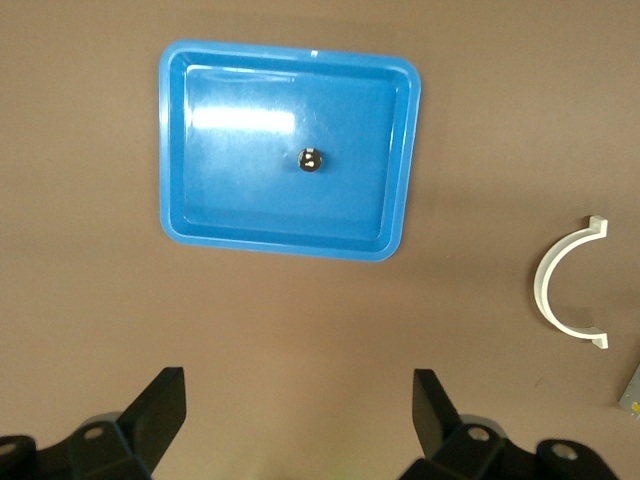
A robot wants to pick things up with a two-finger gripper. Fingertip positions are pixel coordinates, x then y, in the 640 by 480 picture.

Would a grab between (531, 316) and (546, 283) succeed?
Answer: No

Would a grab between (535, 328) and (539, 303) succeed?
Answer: No

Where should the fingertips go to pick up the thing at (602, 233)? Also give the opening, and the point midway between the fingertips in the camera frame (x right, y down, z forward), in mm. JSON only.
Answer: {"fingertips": [[524, 291], [548, 289]], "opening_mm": 36, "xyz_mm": [313, 67, 566]}

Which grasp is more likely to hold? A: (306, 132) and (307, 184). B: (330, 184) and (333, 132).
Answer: A

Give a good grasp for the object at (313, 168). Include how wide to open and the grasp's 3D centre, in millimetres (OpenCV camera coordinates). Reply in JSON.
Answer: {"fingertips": [[303, 141], [319, 176]], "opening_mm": 50, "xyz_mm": [-16, -114, 518]}

